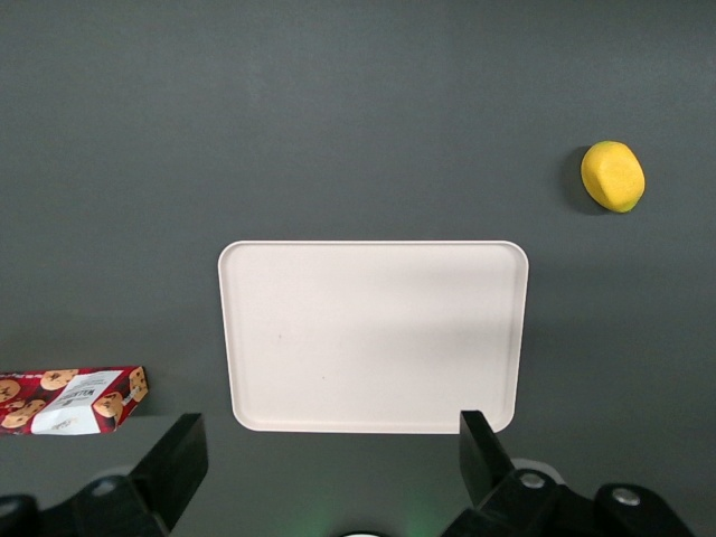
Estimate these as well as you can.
the tray real-world length:
38 centimetres.
the red cookie box depth (from camera):
53 centimetres.
